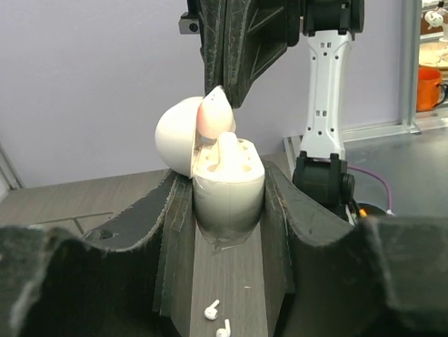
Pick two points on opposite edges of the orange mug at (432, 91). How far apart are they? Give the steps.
True size ≈ 9.2 cm
Endpoints: (432, 107), (434, 69)
Apparent size = sqrt((434 - 432)^2 + (107 - 69)^2) = 38 px
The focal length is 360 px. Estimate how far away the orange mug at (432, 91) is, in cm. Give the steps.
Depth = focal length * true size / apparent size = 360 * 9.2 / 38 = 87.2 cm
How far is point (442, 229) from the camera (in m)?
0.035
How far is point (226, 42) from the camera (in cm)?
16.2
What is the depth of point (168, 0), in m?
0.732
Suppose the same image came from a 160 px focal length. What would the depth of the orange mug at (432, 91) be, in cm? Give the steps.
Depth = focal length * true size / apparent size = 160 * 9.2 / 38 = 38.7 cm
